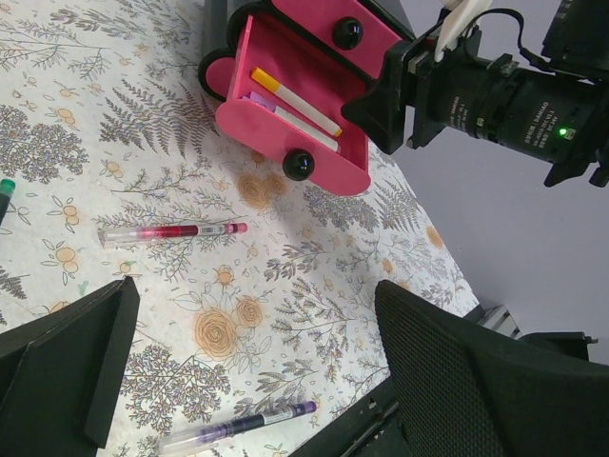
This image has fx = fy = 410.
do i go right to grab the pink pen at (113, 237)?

no

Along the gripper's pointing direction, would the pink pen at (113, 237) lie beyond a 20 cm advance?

no

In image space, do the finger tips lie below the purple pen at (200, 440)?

no

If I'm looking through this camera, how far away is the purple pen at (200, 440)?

27.6 cm

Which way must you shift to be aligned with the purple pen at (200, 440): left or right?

left

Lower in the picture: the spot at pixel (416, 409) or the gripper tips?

the spot at pixel (416, 409)

